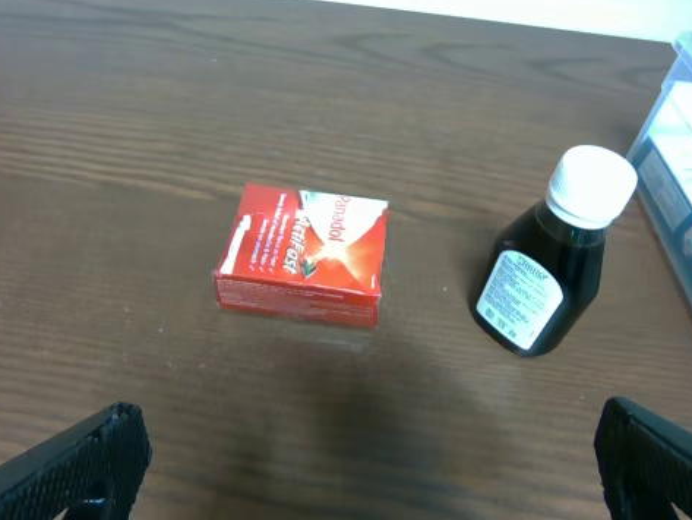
Operator: Between the red box at (300, 270) and the white cap at (593, 183), which one has the shorter length in reality?
A. the white cap
B. the red box
Robot: A
Operator: Holding the camera still, in which sideways direction must the white cap at (593, 183) be moved to be centred in the image?
A. right
B. left
Robot: B
Operator: The white cap at (593, 183) is where the red box at (300, 270) has to end up. Which way does it move, left or right?
A. right
B. left
Robot: A
